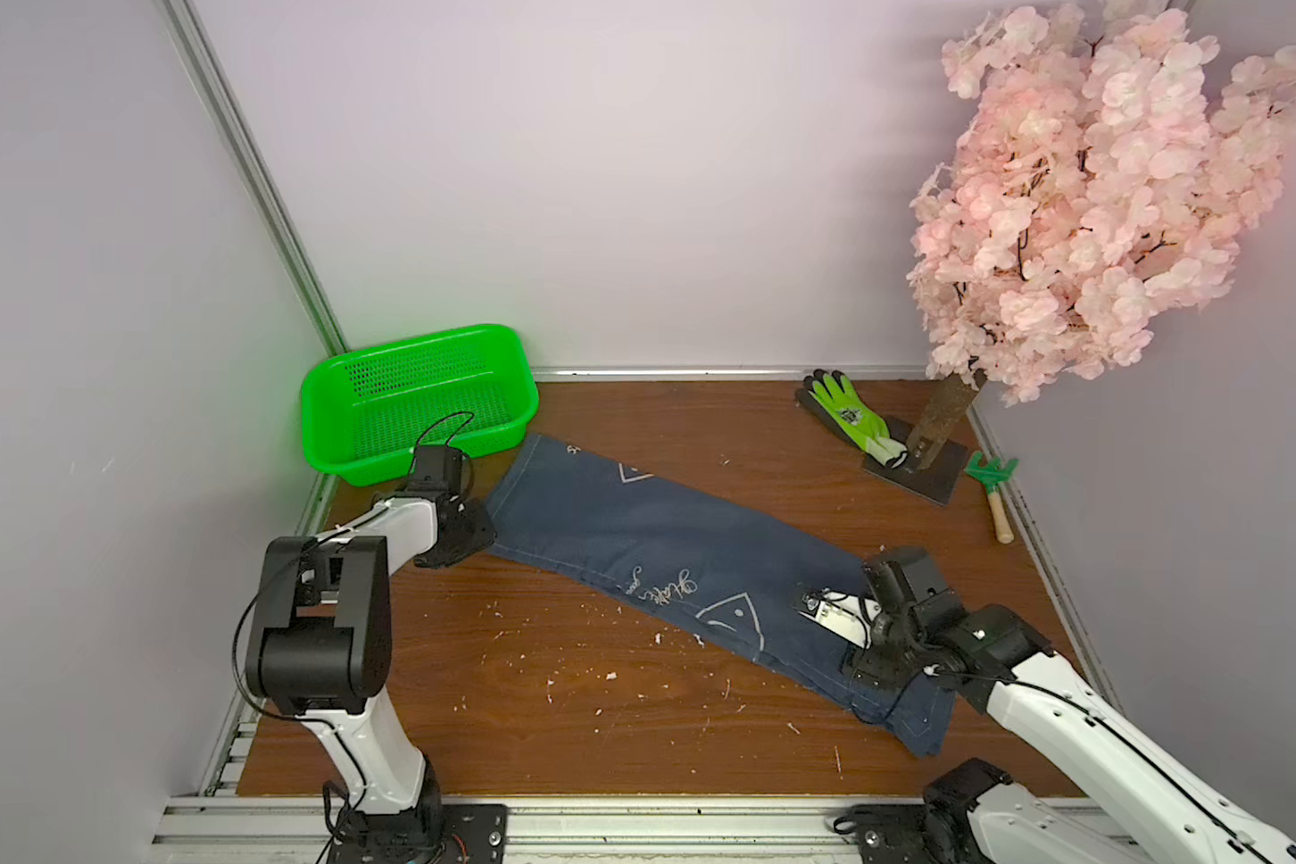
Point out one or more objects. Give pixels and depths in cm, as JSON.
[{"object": "aluminium front rail frame", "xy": [569, 860], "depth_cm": 74.3}, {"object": "green and black work glove", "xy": [877, 439], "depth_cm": 110.4}]
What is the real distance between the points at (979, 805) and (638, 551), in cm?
50.7
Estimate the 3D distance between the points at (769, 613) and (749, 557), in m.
0.091
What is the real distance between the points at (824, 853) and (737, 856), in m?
0.100
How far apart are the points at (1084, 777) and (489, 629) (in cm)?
69.0
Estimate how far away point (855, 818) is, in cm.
75.7
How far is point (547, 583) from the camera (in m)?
0.970
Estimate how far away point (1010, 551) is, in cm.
98.8
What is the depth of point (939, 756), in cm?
80.7
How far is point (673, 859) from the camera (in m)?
0.742
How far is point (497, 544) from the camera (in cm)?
99.5
